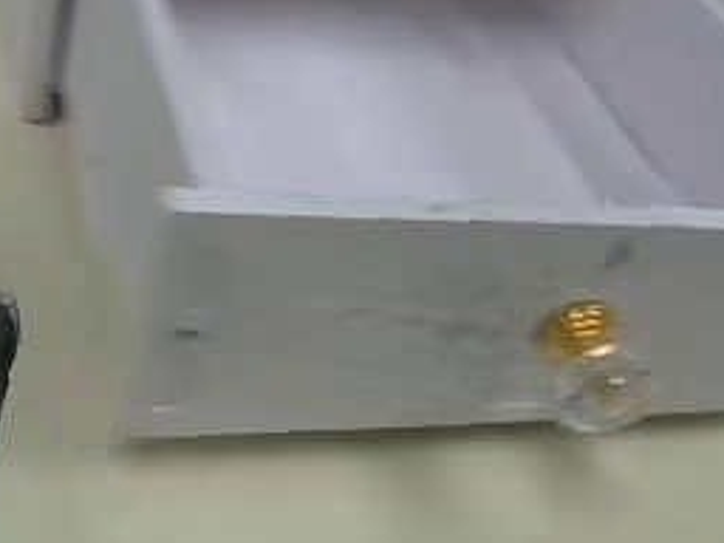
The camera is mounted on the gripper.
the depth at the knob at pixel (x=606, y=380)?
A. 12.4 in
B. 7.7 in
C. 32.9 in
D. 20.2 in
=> B. 7.7 in
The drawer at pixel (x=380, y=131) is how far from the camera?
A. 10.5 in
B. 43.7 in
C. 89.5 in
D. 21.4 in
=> A. 10.5 in
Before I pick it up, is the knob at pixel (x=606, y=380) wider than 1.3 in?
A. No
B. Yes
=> A. No
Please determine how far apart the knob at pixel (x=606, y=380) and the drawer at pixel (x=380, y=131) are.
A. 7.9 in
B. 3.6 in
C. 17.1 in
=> B. 3.6 in
